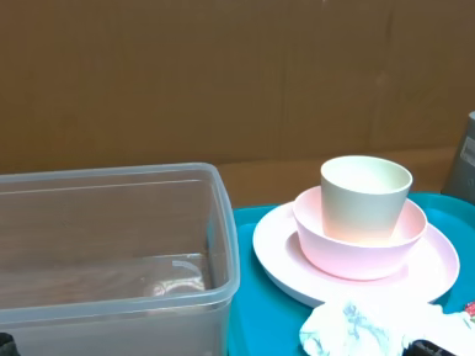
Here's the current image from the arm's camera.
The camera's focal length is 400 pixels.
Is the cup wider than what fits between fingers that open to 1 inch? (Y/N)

Y

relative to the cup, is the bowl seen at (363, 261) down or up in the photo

down

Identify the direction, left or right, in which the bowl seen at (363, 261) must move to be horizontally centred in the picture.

left

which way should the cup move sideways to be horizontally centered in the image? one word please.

left

